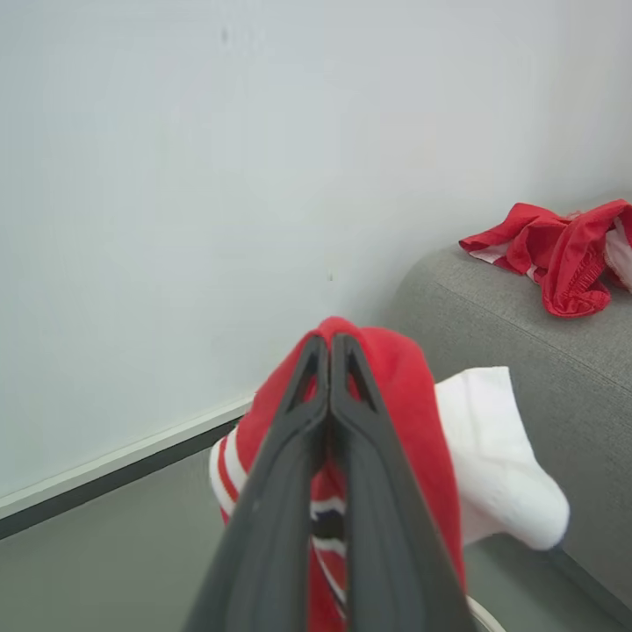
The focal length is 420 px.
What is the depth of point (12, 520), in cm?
54.6
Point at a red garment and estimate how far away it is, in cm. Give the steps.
Pixel: (606, 240)
Edge pixels: (565, 218), (569, 317)
Size in pixels = √((569 - 565)² + (317 - 218)²) = 99 px
Physical size ≈ 11.2 cm
Distance from the camera = focal length · physical size / size in pixels = 420 · 11.2 / 99 = 47.5 cm
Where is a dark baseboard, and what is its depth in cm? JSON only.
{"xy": [88, 490], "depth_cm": 60.0}
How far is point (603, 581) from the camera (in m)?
0.455
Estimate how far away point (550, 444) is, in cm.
46.6
